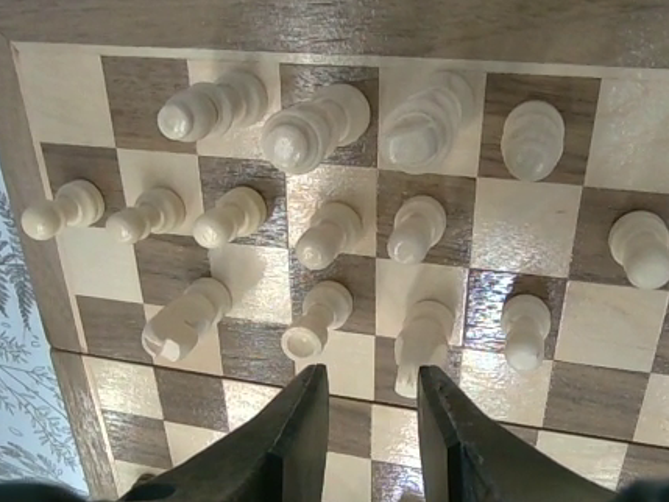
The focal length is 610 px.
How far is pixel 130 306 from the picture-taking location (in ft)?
0.79

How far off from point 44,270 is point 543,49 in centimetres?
19.9

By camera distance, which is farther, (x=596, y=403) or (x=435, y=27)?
(x=596, y=403)

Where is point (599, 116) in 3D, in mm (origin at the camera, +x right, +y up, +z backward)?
(73, 37, -167)

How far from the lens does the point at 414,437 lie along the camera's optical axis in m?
0.23

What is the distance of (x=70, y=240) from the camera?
9.37 inches

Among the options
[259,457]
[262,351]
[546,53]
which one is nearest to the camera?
[259,457]

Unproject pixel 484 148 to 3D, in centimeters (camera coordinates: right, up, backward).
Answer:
(4.4, 3.0, -17.9)

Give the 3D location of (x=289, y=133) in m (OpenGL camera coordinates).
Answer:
(-0.010, 0.027, -0.145)

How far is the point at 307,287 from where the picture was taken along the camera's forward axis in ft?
0.71

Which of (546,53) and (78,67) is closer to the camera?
(546,53)

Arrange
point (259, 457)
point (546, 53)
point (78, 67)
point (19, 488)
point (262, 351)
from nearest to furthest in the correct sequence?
point (19, 488) → point (259, 457) → point (546, 53) → point (78, 67) → point (262, 351)

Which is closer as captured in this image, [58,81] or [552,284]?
[552,284]

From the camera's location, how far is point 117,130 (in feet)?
0.70

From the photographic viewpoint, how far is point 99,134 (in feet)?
0.71

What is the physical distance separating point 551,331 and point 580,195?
4.6cm

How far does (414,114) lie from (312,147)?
0.03 m

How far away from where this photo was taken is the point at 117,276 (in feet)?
0.78

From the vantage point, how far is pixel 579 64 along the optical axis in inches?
6.44

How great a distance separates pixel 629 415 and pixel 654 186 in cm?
8.0

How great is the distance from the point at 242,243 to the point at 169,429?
0.332 feet

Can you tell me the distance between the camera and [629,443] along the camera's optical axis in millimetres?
201

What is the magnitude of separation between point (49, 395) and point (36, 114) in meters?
0.16
